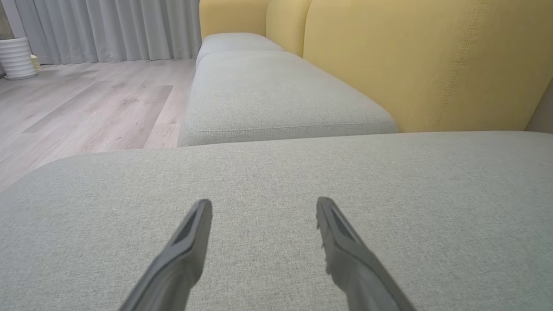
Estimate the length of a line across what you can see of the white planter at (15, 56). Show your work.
True size ~ 28.4 cm
Edges: (0, 61), (30, 53)
Apparent size = sqrt((30 - 0)**2 + (61 - 53)**2) = 31 px
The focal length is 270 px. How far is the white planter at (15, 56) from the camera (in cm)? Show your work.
Distance = focal length * true size / apparent size = 270 * 28.4 / 31 = 247.4 cm
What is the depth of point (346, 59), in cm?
101.1
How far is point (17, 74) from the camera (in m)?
2.530
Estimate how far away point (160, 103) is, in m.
1.852
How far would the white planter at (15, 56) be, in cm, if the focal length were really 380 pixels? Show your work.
Distance = focal length * true size / apparent size = 380 * 28.4 / 31 = 348.1 cm
